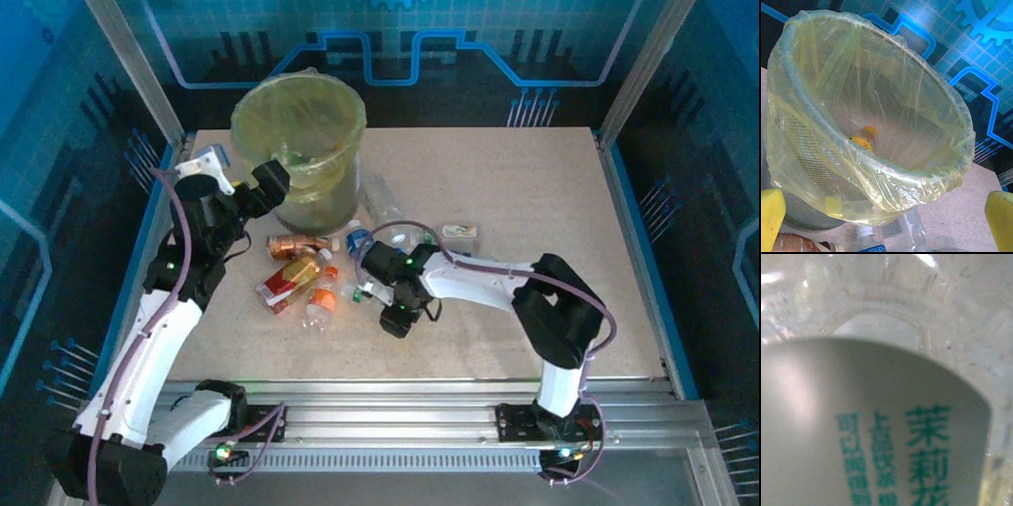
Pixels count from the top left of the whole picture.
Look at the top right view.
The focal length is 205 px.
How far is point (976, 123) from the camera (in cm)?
67.4
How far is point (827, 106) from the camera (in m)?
0.420
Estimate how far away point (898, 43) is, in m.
0.348
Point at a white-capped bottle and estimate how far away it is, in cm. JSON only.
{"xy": [865, 238], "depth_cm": 36.0}
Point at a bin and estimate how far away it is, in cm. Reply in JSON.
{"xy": [871, 173], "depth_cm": 16.0}
